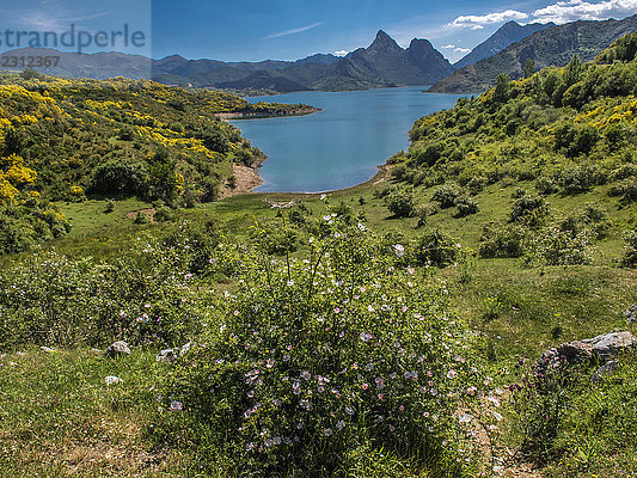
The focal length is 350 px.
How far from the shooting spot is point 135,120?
75.3m

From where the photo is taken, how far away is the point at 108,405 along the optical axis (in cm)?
552

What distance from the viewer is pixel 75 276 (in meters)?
9.73

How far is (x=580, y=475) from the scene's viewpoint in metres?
4.29

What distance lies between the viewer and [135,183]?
47.4 metres

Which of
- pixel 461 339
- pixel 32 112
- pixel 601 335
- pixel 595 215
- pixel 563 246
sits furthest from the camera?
pixel 32 112

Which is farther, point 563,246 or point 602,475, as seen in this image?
point 563,246

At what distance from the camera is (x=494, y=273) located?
606 inches

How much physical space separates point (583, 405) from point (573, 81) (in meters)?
82.1

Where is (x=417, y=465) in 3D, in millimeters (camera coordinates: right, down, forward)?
(1219, 2775, 4266)

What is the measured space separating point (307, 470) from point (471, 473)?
1956 millimetres

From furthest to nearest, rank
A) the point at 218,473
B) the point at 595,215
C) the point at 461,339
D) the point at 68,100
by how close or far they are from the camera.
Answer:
the point at 68,100 → the point at 595,215 → the point at 461,339 → the point at 218,473

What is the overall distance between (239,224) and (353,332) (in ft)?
108

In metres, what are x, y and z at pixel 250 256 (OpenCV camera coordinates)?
(-1.03, 0.27, 5.40)

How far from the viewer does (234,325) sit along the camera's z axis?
15.3 ft

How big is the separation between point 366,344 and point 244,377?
1.53 meters

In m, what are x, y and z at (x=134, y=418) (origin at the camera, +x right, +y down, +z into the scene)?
(-2.67, 2.61, 5.20)

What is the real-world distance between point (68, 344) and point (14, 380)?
2.64 m

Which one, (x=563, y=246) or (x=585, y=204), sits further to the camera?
(x=585, y=204)

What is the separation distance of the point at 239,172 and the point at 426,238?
5832 centimetres

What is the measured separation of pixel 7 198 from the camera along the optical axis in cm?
3508

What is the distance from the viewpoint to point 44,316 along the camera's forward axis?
9.08 metres

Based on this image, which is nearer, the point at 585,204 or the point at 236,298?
the point at 236,298
